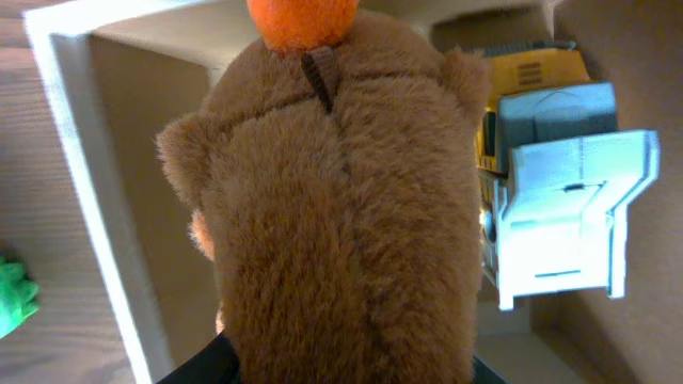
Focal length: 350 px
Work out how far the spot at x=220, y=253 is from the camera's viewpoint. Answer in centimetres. About 6.3 centimetres from the camera.
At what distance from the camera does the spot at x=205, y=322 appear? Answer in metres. It's 0.143 metres away.
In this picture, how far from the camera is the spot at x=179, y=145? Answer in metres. Roughly 0.067 metres.
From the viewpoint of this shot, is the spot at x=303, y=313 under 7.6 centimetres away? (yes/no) Yes.
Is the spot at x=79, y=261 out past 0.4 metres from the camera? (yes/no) No.
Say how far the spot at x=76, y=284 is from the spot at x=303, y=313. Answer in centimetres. approx 25.0 centimetres
